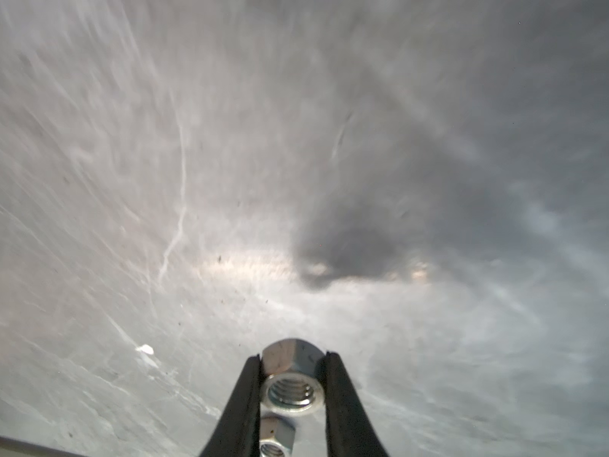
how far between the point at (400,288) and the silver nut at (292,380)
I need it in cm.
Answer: Close to 6.1 centimeters.
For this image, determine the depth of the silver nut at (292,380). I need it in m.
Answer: It's about 0.095 meters away.
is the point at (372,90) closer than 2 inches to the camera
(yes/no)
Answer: No
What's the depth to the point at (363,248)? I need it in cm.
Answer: The depth is 11.7 centimeters.
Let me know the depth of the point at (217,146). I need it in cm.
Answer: Close to 11.1 centimeters.
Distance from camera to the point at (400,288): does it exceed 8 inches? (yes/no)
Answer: No
